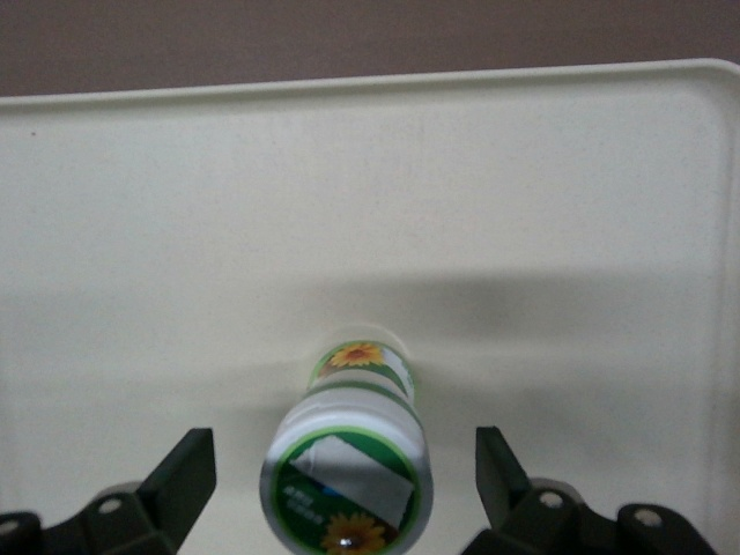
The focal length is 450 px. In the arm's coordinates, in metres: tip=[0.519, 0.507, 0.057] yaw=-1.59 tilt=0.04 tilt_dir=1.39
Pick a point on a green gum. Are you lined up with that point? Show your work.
Green gum: at (350, 457)
Spot straight below the gripper: (347, 431)
Offset right in the image ≈ 0.004 m
Offset up in the image ≈ 0.003 m
Image right, in the arm's axes = (cos(yaw), sin(yaw)) = (cos(-1.59), sin(-1.59)) = (-0.019, -1.000)
Image up, in the arm's axes = (-sin(yaw), cos(yaw)) = (1.000, -0.019)
Move = offset right × image right + offset up × image up = 0.004 × (-0.019, -1.000) + 0.003 × (1.000, -0.019) = (0.003, -0.004) m
Target = tip + move = (0.519, 0.507) + (0.003, -0.004) = (0.522, 0.503) m
Distance to move = √(0.003² + (-0.004)²) = 0.005 m
Lined up (within 0.02 m)? 0.005 < 0.02, so yes
